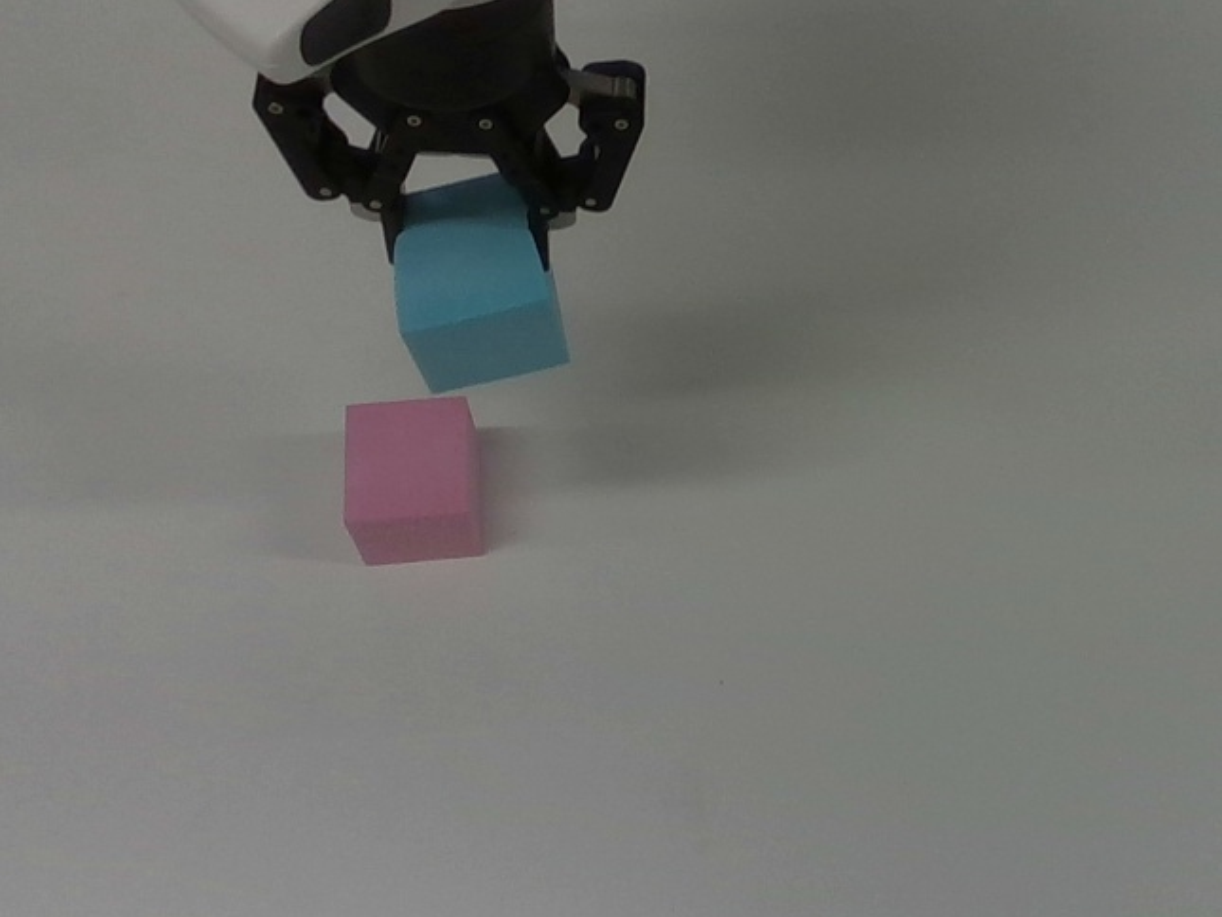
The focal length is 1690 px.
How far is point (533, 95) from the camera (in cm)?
60.3
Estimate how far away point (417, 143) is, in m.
0.611
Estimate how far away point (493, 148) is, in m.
0.617
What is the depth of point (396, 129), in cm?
60.5
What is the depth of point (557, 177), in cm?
65.5
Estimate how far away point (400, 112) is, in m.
0.599
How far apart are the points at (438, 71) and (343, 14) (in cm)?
6.3
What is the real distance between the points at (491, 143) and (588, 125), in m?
0.036
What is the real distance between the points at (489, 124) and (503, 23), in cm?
6.3
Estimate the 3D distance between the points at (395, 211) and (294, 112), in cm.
7.1
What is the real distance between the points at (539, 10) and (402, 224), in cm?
15.5
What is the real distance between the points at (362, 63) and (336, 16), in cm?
7.3
